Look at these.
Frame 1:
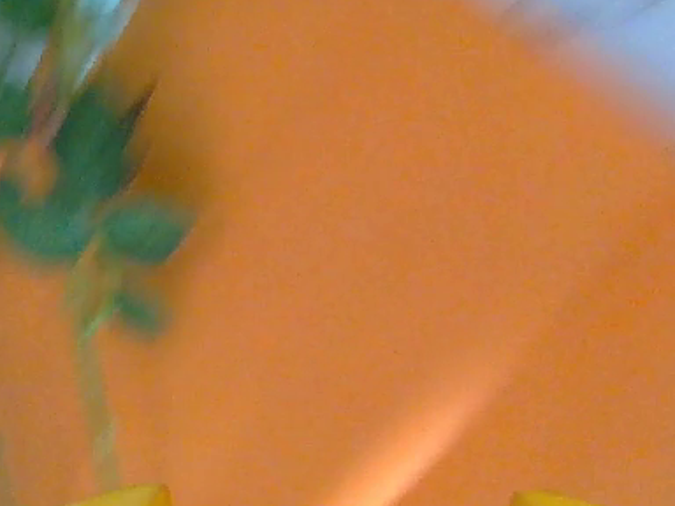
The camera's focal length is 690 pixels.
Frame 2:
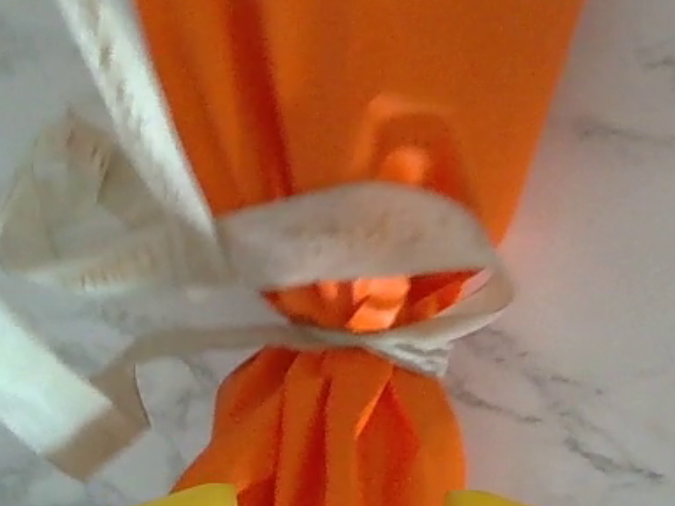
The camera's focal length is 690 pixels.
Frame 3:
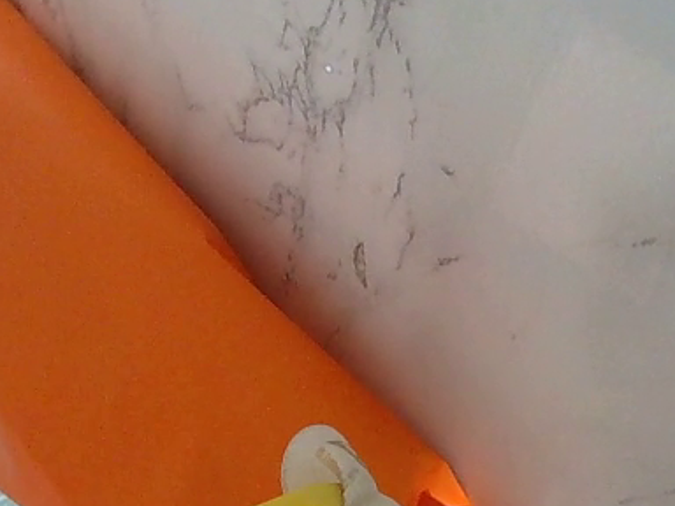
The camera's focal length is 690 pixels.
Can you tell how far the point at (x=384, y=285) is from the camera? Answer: 0.190 m
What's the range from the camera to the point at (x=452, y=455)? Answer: 0.199 m
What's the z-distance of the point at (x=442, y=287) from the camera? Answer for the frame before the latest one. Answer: 0.192 m
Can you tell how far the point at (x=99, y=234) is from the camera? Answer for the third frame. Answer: 0.221 m
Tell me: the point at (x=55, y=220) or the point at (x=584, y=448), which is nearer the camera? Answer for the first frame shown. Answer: The point at (x=584, y=448)
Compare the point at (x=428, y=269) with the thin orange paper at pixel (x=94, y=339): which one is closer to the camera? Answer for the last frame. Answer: The point at (x=428, y=269)
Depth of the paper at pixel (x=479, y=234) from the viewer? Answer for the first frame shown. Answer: 0.238 m
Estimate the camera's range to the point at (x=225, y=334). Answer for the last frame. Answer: 0.199 m
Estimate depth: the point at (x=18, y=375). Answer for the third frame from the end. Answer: 0.360 m
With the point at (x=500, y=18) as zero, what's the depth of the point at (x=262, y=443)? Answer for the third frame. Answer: 0.057 m
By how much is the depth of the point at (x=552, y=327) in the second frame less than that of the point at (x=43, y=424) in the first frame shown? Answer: 0.122 m
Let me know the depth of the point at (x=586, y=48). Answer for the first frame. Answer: 0.221 m
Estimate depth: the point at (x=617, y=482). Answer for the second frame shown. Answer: 0.219 m
